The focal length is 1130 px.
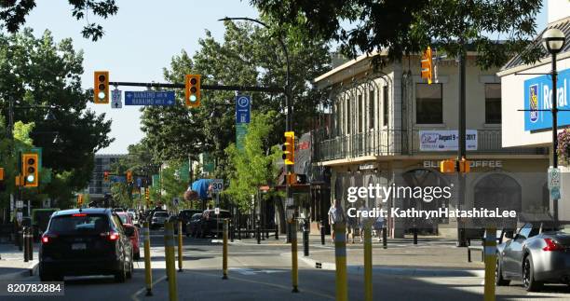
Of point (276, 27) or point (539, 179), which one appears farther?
point (539, 179)

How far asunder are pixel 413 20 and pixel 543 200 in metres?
34.0

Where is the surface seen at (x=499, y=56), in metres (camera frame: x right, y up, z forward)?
(4.38, 1.92, 23.02)

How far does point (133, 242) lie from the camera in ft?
107

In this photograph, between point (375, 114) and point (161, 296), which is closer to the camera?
point (161, 296)

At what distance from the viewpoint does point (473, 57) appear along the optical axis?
5200cm

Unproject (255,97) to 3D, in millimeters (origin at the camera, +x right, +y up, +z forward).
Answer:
(-1837, 3323, 70688)

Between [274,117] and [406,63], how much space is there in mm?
18966

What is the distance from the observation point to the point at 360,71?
55.9 meters

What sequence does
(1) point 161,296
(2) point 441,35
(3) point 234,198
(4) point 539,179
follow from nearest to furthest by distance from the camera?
(1) point 161,296
(2) point 441,35
(4) point 539,179
(3) point 234,198

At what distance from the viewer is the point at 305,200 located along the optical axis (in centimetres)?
6706

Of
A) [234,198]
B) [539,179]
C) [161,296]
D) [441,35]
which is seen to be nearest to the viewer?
[161,296]

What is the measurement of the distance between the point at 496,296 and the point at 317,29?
216 inches

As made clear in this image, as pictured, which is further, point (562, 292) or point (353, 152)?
point (353, 152)

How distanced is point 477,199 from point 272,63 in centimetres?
2187

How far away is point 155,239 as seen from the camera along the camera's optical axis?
5809 cm

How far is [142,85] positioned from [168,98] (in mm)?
5792

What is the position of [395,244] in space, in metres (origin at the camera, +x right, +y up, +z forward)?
(4.33, -3.69, 44.25)

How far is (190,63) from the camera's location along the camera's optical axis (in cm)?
7556

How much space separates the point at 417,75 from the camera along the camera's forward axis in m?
52.7

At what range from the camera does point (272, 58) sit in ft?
230

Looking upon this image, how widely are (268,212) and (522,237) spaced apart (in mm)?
56417

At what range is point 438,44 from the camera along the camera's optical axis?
23281mm
